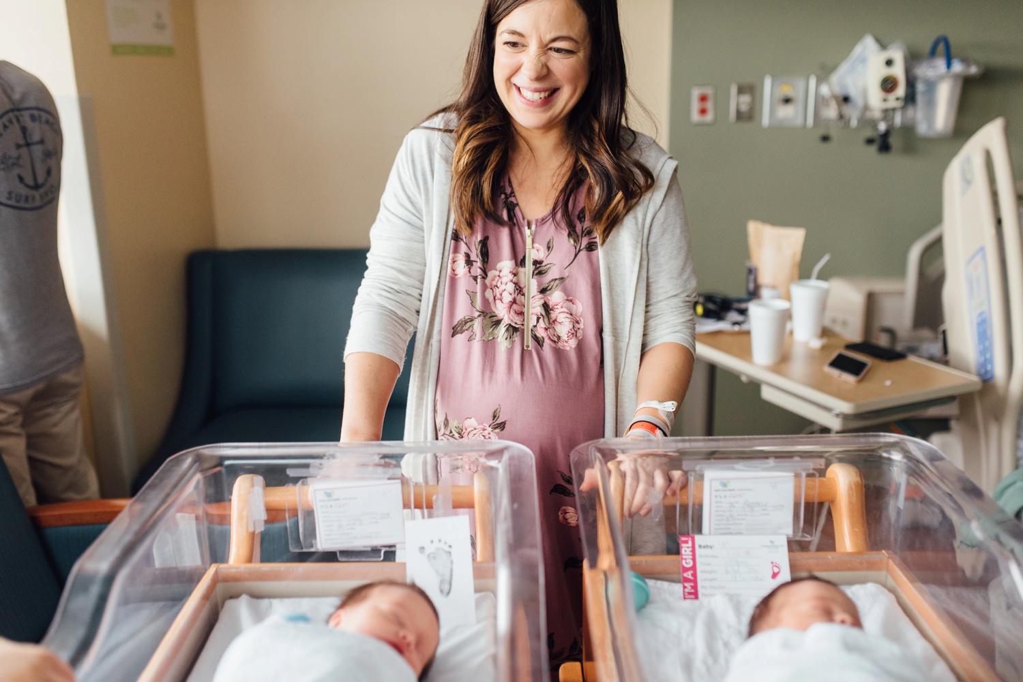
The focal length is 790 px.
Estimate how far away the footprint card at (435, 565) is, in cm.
85.4
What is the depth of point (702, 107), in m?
3.096
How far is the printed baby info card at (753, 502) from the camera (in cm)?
92.9
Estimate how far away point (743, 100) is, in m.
3.102
